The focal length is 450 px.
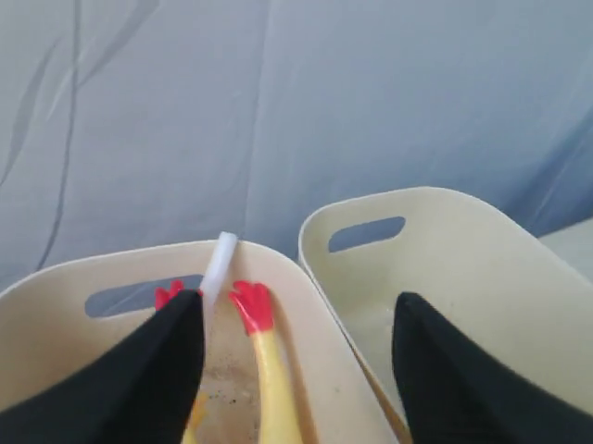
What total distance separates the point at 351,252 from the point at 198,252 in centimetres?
14.7

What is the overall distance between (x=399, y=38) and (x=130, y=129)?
0.849 feet

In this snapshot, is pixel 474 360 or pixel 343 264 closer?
pixel 474 360

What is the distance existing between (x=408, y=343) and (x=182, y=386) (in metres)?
0.051

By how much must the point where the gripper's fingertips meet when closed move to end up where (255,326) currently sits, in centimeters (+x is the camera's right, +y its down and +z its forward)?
(-2.7, 4.7, 16.6)

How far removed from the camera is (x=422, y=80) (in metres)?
0.485

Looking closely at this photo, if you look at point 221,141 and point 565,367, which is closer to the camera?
point 565,367

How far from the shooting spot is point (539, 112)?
623mm

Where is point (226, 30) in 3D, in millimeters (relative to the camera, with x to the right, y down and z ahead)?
(-53, -131, 351)

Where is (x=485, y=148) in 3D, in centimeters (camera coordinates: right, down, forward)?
(25.7, -7.2, 62.2)

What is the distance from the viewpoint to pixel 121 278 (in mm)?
276

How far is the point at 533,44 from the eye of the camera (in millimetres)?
524

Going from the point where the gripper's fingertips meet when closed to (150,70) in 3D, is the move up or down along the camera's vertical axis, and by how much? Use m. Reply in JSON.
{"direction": "up", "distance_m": 0.130}

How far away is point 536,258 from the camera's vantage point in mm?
343

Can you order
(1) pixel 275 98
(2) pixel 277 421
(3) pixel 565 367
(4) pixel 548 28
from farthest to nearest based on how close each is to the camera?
(4) pixel 548 28 → (1) pixel 275 98 → (3) pixel 565 367 → (2) pixel 277 421

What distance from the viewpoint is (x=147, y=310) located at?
0.989ft

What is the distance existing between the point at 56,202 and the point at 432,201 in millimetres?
314

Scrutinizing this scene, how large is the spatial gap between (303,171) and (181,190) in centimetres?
13.2

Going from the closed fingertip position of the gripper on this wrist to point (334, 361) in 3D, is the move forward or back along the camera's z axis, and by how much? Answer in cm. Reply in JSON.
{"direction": "forward", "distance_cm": 12.8}

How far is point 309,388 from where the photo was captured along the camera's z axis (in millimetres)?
270

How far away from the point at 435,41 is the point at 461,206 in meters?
0.178

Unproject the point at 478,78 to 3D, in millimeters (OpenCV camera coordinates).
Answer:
(207, -139, 521)

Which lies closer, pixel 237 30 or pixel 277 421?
pixel 277 421

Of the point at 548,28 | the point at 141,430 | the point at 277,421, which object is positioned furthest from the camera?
the point at 548,28

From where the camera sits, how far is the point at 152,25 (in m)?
0.323

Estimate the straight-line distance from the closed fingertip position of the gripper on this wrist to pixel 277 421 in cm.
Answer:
17.3

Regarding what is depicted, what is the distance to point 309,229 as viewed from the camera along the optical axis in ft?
1.073
